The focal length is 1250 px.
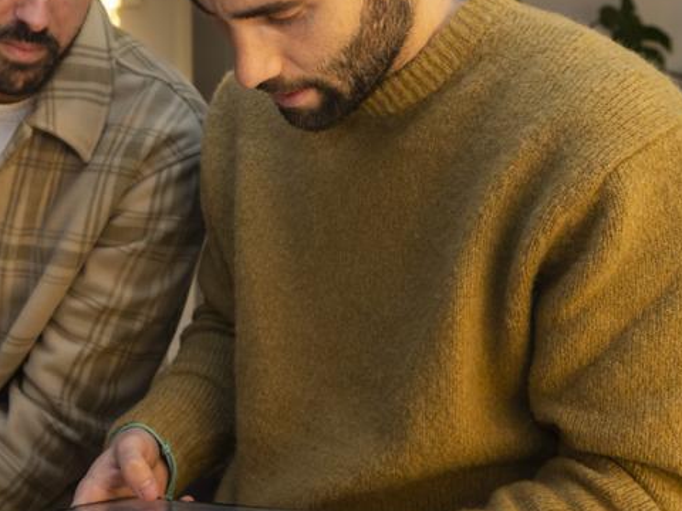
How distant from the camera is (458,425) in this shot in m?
1.10

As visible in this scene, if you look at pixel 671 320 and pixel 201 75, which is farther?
pixel 201 75

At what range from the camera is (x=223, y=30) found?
107cm

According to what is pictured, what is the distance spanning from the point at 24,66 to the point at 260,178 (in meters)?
0.37

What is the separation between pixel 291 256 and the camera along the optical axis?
48.5 inches

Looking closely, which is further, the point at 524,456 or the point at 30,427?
the point at 30,427

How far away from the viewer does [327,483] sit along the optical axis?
117cm

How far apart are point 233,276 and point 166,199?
0.19 metres

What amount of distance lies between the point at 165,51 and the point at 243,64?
149 inches

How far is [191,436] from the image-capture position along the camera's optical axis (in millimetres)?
1288

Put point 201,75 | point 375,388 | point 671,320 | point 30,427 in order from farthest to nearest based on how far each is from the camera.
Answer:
1. point 201,75
2. point 30,427
3. point 375,388
4. point 671,320

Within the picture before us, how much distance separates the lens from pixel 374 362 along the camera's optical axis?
1.17 metres

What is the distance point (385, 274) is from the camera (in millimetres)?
1162

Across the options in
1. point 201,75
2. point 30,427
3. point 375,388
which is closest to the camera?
point 375,388

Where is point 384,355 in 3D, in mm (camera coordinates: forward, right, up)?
(1158, 38, -91)

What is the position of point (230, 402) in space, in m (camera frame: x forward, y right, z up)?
(1.36, -0.12, -0.16)

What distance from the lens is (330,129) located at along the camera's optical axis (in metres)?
1.20

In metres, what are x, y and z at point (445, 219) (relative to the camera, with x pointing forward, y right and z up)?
(1.12, 0.09, 0.03)

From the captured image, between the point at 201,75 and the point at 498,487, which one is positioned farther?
the point at 201,75

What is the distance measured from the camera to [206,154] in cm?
137

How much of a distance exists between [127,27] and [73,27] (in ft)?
10.1

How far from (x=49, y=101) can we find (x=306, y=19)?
0.50 meters

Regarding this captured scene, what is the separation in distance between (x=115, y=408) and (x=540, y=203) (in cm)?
68
